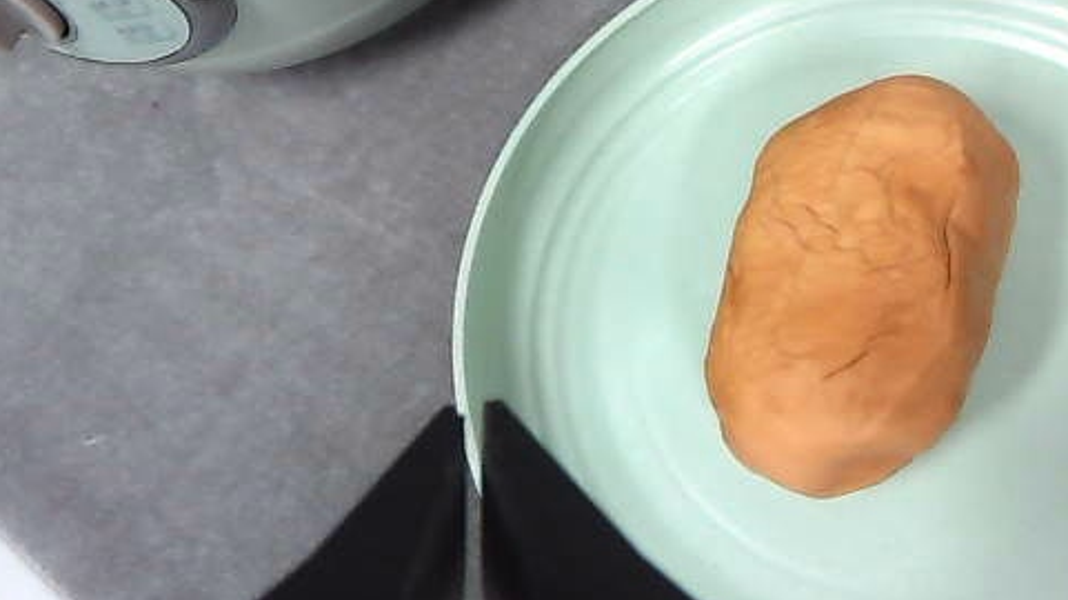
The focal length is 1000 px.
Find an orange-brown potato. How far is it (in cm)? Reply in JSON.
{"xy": [873, 234], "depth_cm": 19.5}
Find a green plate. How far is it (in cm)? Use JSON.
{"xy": [986, 583], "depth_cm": 21.4}
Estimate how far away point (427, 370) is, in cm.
28.7
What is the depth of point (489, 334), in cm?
26.1
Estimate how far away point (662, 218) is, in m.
0.269
